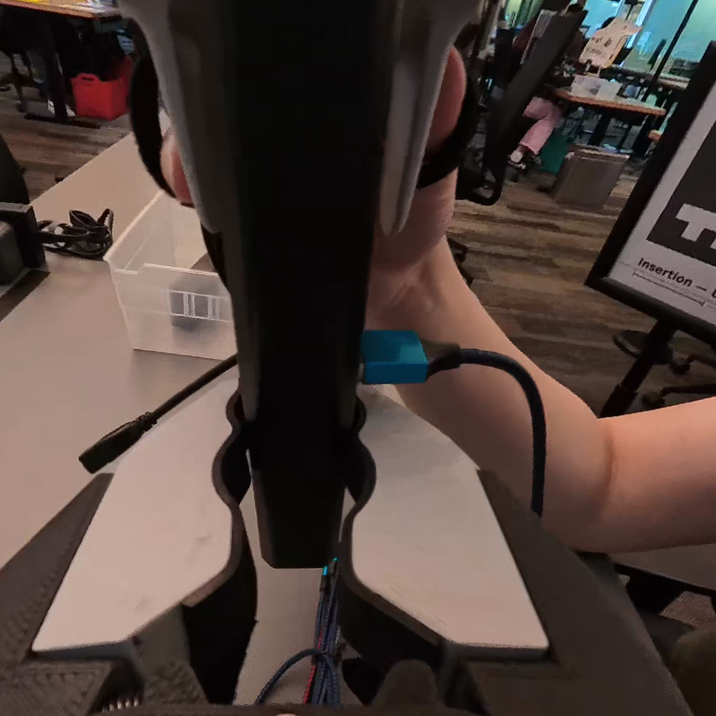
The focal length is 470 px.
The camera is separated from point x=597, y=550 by 15 inches.
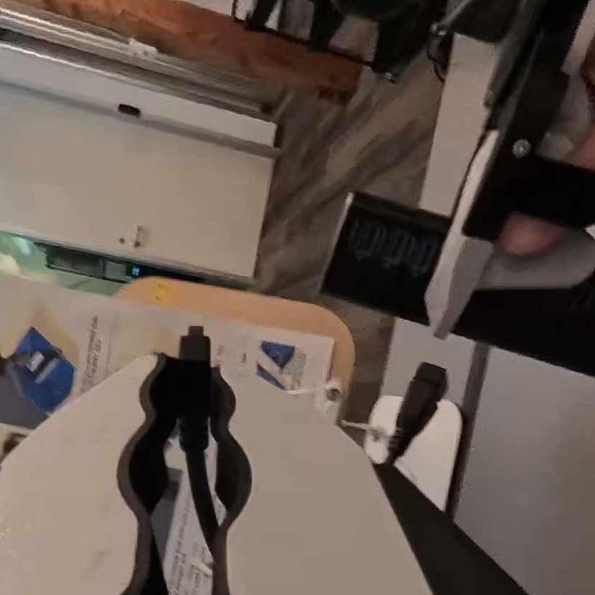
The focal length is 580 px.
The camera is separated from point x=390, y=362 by 28 inches.
